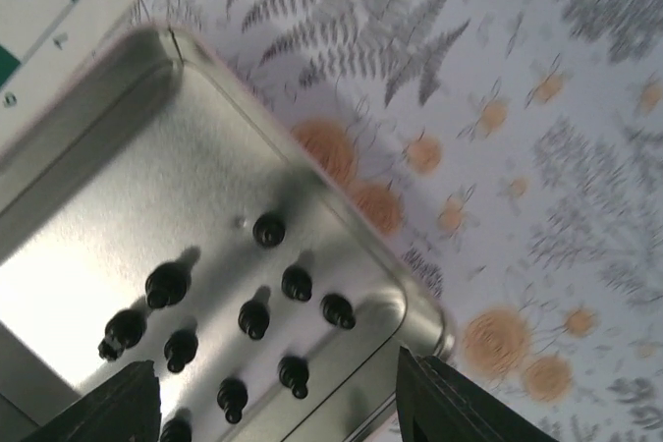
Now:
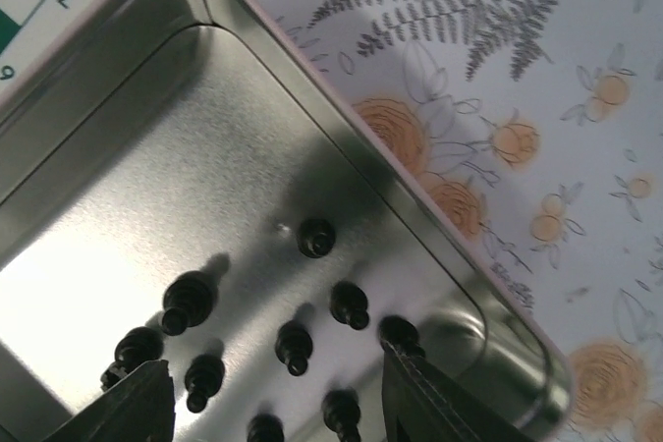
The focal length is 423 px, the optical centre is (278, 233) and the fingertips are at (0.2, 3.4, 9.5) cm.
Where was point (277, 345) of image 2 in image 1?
[240, 319]
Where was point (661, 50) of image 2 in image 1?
[528, 83]
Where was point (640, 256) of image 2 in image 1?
[521, 241]
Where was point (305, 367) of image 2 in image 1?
[263, 335]
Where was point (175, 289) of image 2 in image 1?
[155, 276]
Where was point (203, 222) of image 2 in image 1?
[177, 221]
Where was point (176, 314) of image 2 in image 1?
[158, 292]
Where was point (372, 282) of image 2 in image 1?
[315, 267]
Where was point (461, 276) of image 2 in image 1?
[386, 261]
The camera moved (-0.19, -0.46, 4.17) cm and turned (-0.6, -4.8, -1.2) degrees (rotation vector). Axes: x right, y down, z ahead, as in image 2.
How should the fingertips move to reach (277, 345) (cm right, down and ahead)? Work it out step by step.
Match in image 1: (240, 319)
Lens distortion: small
Without the rotation = (240, 319) rotated by (0.6, 4.8, 1.2) degrees = (274, 314)
Parallax in y = 314 - 345 = -31 px
Pixels from centre = 314 - 233 = 81 px
Depth = (focal length · move down - pixels from centre · move ahead) / parallax = (423 · (-0.46) - 81 · 4.17) / (-31) = (-194.58 - 337.77) / (-31) = -532.35 / (-31) = 17.2 cm
Right of the camera = (x - centre x) · depth / focal length = (277 - 278) · 17.2 / 423 = 0.0 cm
Down from the camera = (y - centre y) · depth / focal length = (345 - 233) · 17.2 / 423 = 4.6 cm
From the fingertips = (right, down, depth) - fingertips = (0.0, 4.6, 17.2) - (0.2, 3.4, 9.5) = (-0.2, 1.2, 7.7) cm
Is that point where the fingertips would close? no
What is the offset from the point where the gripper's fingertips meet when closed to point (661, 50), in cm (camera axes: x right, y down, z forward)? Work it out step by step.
Match in image 1: (528, 83)
Lens distortion: small
Without the rotation = (528, 83) rotated by (0.6, 4.8, 1.2) degrees = (583, 75)
Parallax in x = 583 - 661 = -78 px
Pixels from centre = 583 - 278 = 305 px
Depth = (focal length · move right - pixels from centre · move ahead) / parallax = (423 · (-0.19) - 305 · 4.17) / (-78) = (-80.37 - 1271.85) / (-78) = -1352.22 / (-78) = 17.3 cm
Right of the camera ≈ 15.8 cm
Down from the camera ≈ -7.6 cm
From the fingertips = (right, down, depth) - fingertips = (15.8, -7.6, 17.3) - (0.2, 3.4, 9.5) = (15.6, -11.0, 7.8) cm
Is that point where the fingertips would close? no
